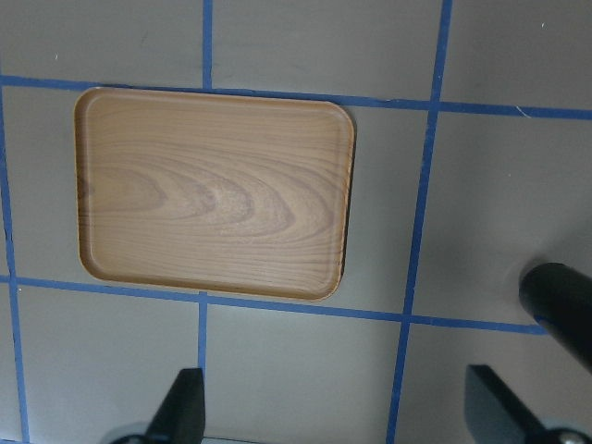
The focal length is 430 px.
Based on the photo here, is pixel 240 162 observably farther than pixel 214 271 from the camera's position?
No

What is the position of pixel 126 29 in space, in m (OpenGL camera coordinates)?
(-0.187, 0.205, -0.457)

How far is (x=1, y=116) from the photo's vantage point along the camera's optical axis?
487 mm

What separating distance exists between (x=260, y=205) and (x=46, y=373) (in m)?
0.361

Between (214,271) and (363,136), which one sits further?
(214,271)

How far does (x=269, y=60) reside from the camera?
453mm

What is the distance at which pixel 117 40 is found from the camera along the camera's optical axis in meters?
0.461

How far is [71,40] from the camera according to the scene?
1.522 ft

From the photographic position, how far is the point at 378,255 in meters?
0.488

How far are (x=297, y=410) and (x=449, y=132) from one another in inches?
14.76

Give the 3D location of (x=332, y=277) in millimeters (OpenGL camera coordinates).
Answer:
(34, -63, -495)

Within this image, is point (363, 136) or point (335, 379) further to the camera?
point (335, 379)

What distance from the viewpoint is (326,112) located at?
1.500 feet

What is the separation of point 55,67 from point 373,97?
0.348 meters

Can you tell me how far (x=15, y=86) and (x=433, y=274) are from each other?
0.512 meters

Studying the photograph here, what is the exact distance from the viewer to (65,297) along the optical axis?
52.9cm

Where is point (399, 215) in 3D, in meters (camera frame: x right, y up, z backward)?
(0.106, 0.008, -0.477)

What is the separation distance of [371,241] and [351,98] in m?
0.157

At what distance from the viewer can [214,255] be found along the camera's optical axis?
50.2 cm

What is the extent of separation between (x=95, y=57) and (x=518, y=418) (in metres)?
0.507

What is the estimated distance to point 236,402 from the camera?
21.38 inches
